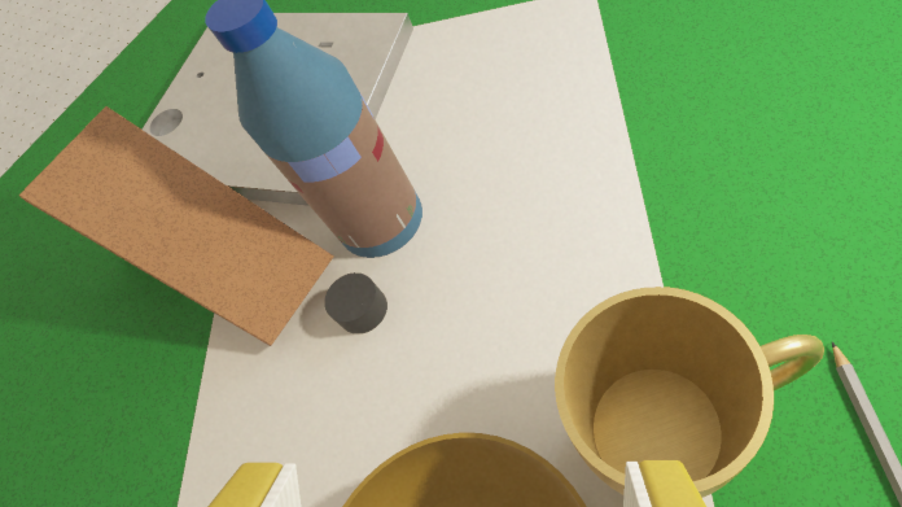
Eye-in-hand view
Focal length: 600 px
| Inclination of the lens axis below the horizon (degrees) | 56 |
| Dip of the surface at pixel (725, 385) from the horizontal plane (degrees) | 84 |
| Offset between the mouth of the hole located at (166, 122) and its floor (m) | 0.012 |
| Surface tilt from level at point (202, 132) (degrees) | 0 |
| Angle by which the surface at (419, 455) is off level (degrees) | 79 |
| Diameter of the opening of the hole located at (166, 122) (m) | 0.031 |
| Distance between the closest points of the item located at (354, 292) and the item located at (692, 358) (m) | 0.147 |
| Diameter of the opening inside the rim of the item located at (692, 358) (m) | 0.084 |
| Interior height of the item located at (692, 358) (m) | 0.088 |
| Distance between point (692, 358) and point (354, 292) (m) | 0.216 |
